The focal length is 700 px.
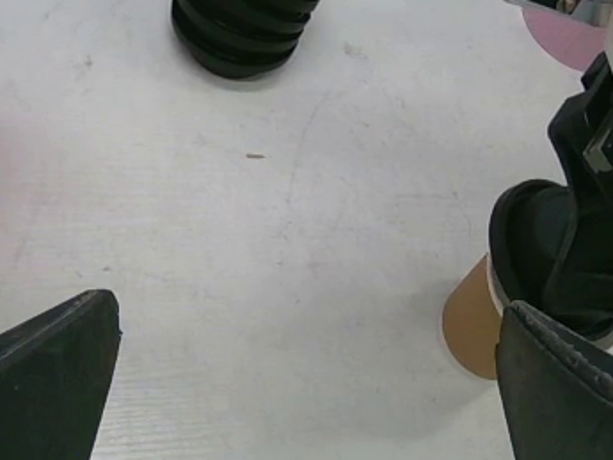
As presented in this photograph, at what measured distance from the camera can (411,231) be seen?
0.47 m

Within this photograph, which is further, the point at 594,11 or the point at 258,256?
the point at 258,256

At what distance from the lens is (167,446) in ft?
1.21

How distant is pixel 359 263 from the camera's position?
1.478 ft

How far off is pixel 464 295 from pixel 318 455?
0.13 meters

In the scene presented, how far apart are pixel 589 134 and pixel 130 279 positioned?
0.870 feet

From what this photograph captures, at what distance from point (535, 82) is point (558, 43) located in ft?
0.15

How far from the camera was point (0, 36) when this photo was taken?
44.6 centimetres

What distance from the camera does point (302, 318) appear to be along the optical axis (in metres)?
0.42

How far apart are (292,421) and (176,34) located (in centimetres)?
26.1

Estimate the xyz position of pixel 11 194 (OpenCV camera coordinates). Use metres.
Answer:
(-0.168, -0.020, 0.403)

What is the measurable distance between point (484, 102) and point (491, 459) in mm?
274

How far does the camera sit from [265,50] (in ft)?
1.50

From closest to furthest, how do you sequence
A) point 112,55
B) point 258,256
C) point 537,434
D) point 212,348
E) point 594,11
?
1. point 537,434
2. point 594,11
3. point 212,348
4. point 258,256
5. point 112,55

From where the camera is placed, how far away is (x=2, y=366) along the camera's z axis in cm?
10.1

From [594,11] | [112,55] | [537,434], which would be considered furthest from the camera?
[112,55]

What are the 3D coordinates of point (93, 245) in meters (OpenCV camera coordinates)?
(-0.122, 0.009, 0.404)

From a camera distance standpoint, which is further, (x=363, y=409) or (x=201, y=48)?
(x=201, y=48)

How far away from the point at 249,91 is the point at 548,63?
27.3 centimetres

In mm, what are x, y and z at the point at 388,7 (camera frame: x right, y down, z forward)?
(66, -179, 562)

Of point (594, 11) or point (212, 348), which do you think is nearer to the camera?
point (594, 11)

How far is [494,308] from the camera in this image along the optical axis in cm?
38.3

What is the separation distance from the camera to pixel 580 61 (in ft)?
1.94
